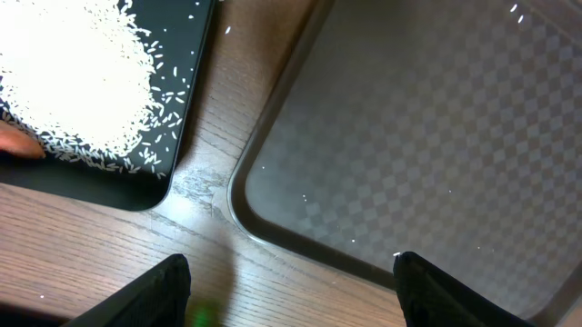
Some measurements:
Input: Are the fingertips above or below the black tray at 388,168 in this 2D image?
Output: Below.
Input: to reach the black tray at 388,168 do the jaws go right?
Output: Yes.
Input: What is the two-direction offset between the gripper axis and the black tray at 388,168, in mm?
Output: 89mm to the right, 53mm down.
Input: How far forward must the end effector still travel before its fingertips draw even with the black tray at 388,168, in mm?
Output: Around 175mm.
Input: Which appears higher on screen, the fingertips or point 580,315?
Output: The fingertips.
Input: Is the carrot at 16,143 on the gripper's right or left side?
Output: Left.
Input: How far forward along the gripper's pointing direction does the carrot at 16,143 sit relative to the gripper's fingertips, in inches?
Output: Around 5.0in.
